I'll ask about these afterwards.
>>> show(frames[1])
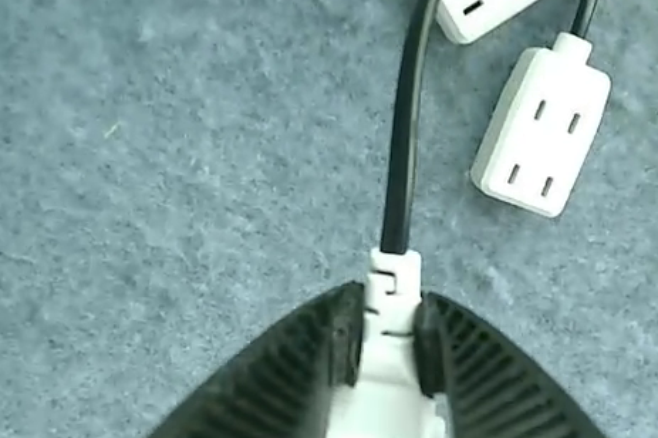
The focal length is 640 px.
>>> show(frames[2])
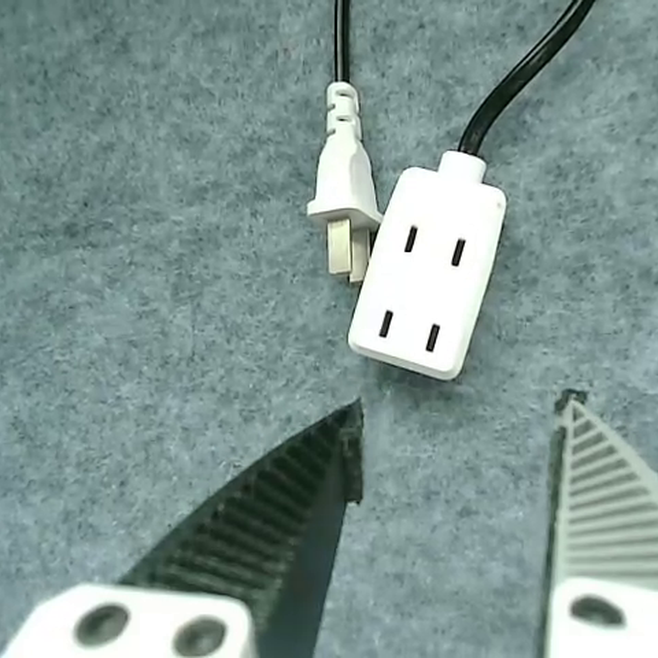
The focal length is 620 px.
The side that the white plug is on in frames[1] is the right.
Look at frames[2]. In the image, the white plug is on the right.
